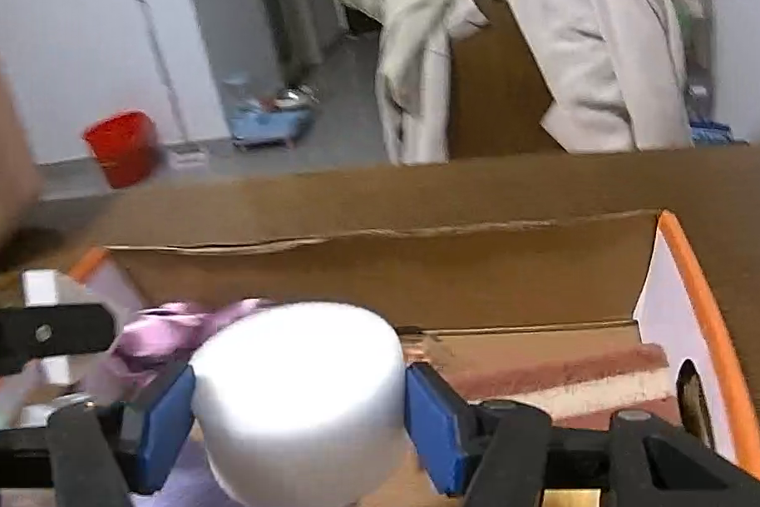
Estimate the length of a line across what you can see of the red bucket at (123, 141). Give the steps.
True size: about 31.0 cm
Edge pixels: (99, 163), (155, 132)
Apparent size = sqrt((155 - 99)^2 + (163 - 132)^2) = 64 px
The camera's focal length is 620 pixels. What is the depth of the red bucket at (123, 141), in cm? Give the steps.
Distance from the camera = focal length * true size / apparent size = 620 * 31.0 / 64 = 300.3 cm
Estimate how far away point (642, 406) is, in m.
0.186
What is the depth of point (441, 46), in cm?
94.6
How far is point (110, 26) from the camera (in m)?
2.719
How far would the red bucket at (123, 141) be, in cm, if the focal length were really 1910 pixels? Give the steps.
Distance from the camera = focal length * true size / apparent size = 1910 * 31.0 / 64 = 925.2 cm
